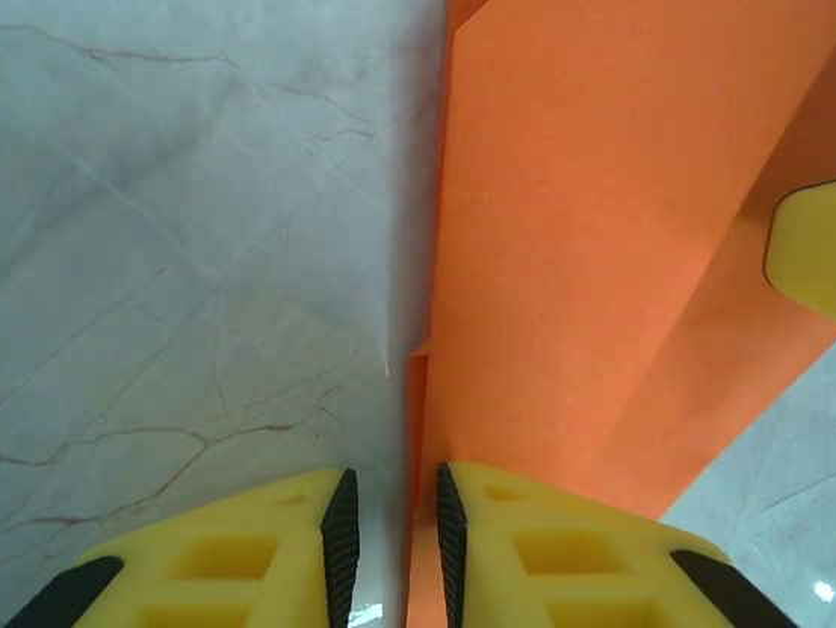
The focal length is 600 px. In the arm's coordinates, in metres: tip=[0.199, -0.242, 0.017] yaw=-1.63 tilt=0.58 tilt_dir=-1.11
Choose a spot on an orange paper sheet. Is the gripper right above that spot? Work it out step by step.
Orange paper sheet: pixel (664, 64)
Where the gripper would land: (384, 482)
Gap right in the picture ≈ 0.039 m
Gap up in the picture ≈ 0.065 m
Picture right, in the arm's axes = (cos(yaw), sin(yaw)) = (cos(-1.63), sin(-1.63)) = (-0.059, -0.998)
Picture up, in the arm's axes = (-sin(yaw), cos(yaw)) = (0.998, -0.059)
Move = gap right · picture right + gap up · picture up = 0.039 · (-0.059, -0.998) + 0.065 · (0.998, -0.059) = (0.063, -0.043) m
Target = tip + move = (0.199, -0.242) + (0.063, -0.043) = (0.262, -0.285) m
Length of the move = √(0.063² + (-0.043)²) = 0.076 m
Lined up (within 0.02 m)? 0.076 ≥ 0.02, so no
